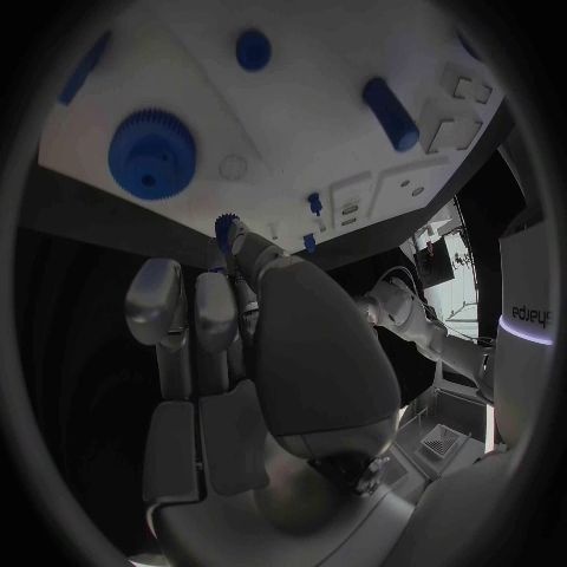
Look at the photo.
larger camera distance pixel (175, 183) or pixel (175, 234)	Pixel (175, 234)
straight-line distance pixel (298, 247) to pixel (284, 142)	24.0 cm
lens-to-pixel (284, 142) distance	9.3 cm
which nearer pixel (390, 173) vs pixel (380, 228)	Pixel (390, 173)
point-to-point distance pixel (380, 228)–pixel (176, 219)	40.7 cm
